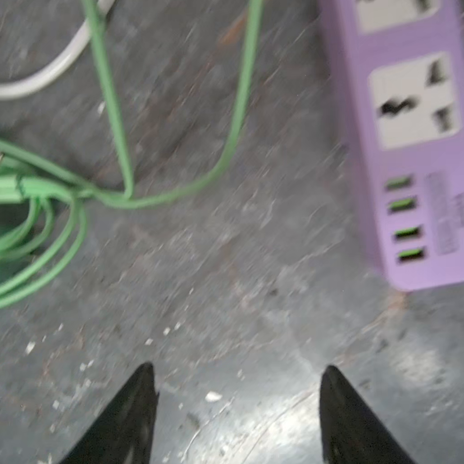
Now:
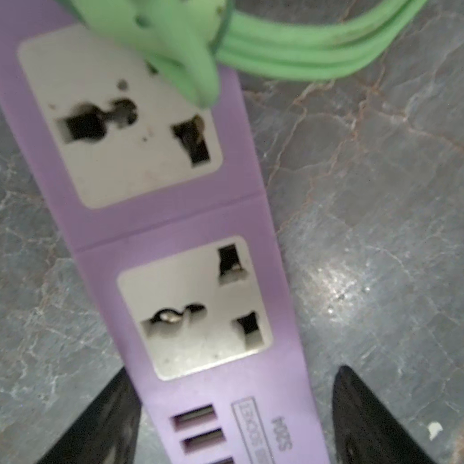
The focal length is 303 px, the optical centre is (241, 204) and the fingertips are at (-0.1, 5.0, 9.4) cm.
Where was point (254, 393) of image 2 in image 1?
[444, 169]
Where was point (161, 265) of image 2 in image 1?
[395, 69]
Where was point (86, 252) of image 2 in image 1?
[355, 59]
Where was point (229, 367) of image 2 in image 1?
[428, 145]
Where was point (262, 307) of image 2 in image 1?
[455, 101]
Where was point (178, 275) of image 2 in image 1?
[403, 78]
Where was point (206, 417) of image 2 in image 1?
[406, 186]
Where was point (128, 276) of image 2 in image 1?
[374, 75]
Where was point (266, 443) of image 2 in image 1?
[449, 216]
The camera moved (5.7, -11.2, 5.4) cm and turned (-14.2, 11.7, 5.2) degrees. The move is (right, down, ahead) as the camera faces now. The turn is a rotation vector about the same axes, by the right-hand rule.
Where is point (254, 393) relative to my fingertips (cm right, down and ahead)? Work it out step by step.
In image 1: (444, 169)
Lens distortion: small
Corrected for the turn = (444, 169) rotated by (14.2, -11.7, -5.2) degrees = (367, 82)
Parallax in y = 82 - 393 = -311 px
Pixels from centre = 82 - 204 = -122 px
Depth = (focal length * move down - pixels from centre * move ahead) / parallax = (303 * (-11.2) - (-122) * 5.4) / (-311) = (-3393.6 - (-658.8)) / (-311) = -2734.8 / (-311) = 8.8 cm
Right of the camera ≈ 0.4 cm
Down from the camera ≈ 5.1 cm
From the fingertips = (right, down, depth) - fingertips = (0.4, 5.1, 8.8) - (-0.1, 5.0, 9.4) = (0.5, 0.1, -0.6) cm
Would the fingertips close on that exact spot? yes
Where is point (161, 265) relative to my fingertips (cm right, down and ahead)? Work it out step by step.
In image 1: (395, 69)
Lens distortion: small
Corrected for the turn = (395, 69) rotated by (14.2, -11.7, -5.2) degrees = (324, -31)
Parallax in y = -31 - 265 = -296 px
Pixels from centre = -31 - 204 = -235 px
Depth = (focal length * move down - pixels from centre * move ahead) / parallax = (303 * (-11.2) - (-235) * 5.4) / (-296) = (-3393.6 - (-1269)) / (-296) = -2124.6 / (-296) = 7.2 cm
Right of the camera = (x - centre x) * depth / focal length = (161 - 241) * 7.2 / 303 = -1.9 cm
Down from the camera = (y - centre y) * depth / focal length = (265 - 204) * 7.2 / 303 = 1.4 cm
From the fingertips = (right, down, depth) - fingertips = (-1.9, 1.4, 7.2) - (-0.1, 5.0, 9.4) = (-1.8, -3.6, -2.2) cm
Would the fingertips close on that exact spot? no
